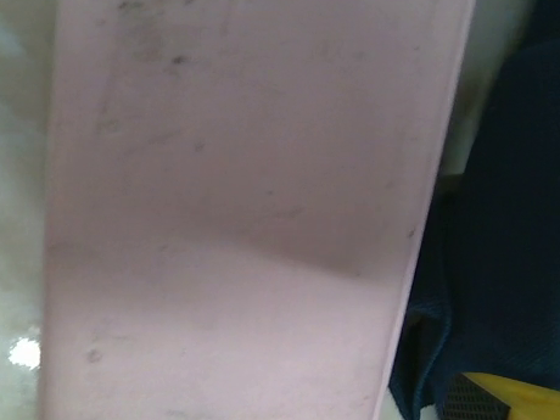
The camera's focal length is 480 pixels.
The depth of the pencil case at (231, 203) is 4 inches.
